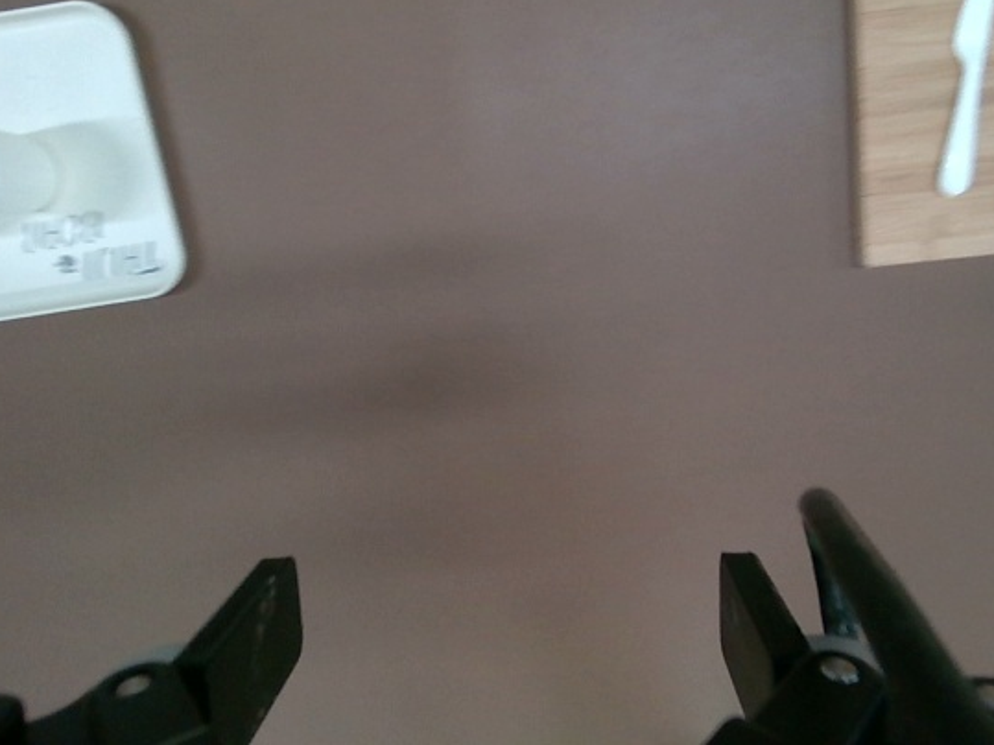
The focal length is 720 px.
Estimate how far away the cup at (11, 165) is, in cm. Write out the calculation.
Physical size ~ 6.2 cm
Edge pixels: (11, 133), (11, 222)
Apparent size = 222 - 133 = 89 px
Distance = focal length * physical size / apparent size = 720 * 6.2 / 89 = 50.2 cm
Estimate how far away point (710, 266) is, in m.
0.562
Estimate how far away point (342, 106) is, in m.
0.536
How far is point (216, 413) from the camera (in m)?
0.588
